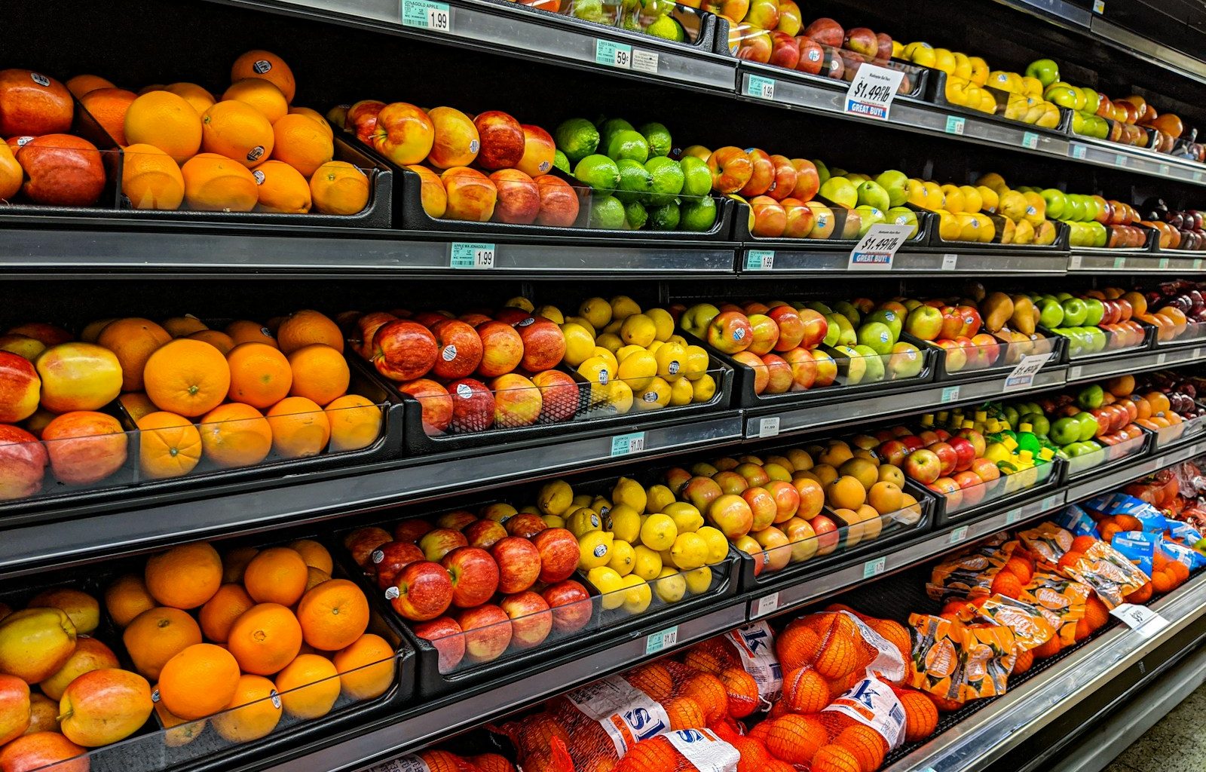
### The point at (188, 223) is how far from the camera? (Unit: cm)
84.6 cm

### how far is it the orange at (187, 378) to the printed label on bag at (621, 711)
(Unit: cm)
69.2 cm

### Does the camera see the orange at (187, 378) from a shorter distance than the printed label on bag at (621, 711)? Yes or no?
Yes

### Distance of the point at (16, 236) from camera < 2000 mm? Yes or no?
Yes

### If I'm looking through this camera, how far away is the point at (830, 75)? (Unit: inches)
53.1 in

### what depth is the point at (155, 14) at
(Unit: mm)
1045 mm

